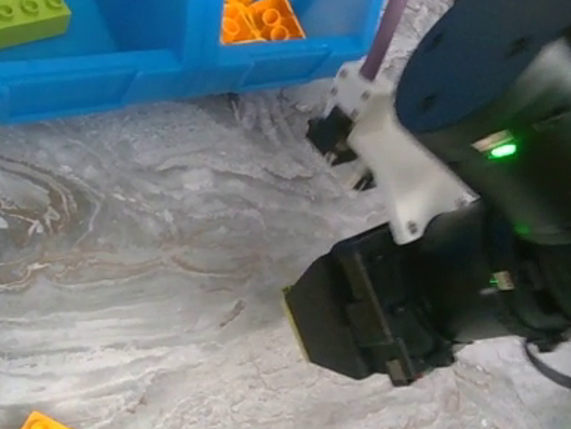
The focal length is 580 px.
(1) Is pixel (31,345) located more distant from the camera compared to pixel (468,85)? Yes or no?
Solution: Yes.
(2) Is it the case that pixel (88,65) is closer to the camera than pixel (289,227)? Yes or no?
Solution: Yes.
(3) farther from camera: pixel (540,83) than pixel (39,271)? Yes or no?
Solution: No.
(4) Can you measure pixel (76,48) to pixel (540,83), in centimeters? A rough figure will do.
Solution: 31 cm.
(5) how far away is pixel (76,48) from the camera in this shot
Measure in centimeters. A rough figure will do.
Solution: 37 cm.
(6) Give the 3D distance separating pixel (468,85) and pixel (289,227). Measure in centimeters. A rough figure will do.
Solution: 26 cm.
